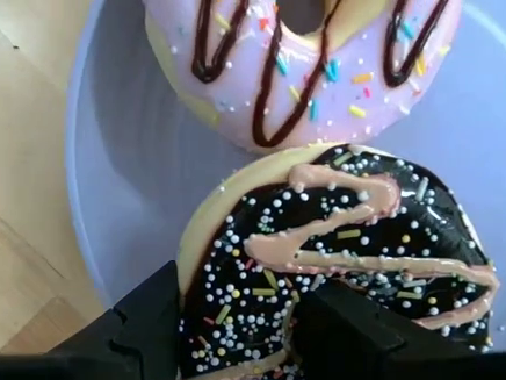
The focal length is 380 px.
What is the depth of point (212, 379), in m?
0.086
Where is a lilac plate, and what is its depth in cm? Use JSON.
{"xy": [483, 129], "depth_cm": 13.3}
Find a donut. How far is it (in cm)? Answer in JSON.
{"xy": [333, 213], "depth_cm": 8.1}
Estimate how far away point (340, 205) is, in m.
0.081
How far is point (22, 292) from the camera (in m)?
0.144
